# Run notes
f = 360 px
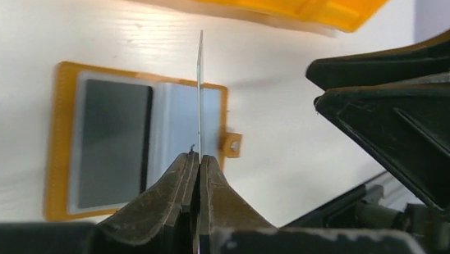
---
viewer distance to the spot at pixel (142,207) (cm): 8.8
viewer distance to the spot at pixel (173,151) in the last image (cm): 28.7
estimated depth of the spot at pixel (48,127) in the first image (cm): 22.0
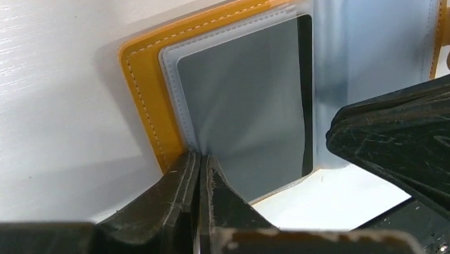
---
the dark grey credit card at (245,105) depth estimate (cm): 14.7
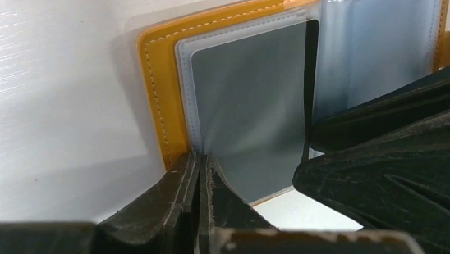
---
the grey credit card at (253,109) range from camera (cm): 15.1
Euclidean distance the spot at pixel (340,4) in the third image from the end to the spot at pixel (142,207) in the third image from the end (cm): 41.1
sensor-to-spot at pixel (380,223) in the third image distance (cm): 13.9
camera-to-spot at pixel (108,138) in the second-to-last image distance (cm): 13.3
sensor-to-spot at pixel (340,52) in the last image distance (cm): 15.9
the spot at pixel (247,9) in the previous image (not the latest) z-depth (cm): 13.2
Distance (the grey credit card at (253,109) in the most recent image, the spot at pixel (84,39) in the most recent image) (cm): 7.2
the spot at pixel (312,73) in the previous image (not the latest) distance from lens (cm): 15.7
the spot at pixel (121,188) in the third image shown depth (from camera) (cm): 14.7
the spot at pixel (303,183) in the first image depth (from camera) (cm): 44.8
